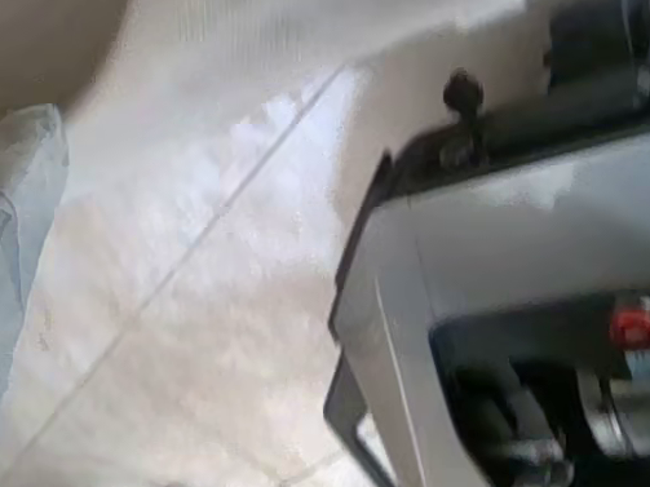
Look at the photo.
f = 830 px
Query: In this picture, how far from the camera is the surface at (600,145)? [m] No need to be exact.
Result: 0.42
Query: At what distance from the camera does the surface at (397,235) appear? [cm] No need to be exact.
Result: 51
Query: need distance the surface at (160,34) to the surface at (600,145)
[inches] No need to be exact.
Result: 12
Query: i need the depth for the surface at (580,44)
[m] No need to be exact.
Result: 0.53
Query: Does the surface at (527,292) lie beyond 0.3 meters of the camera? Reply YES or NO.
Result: YES
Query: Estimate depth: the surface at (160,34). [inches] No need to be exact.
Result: 7
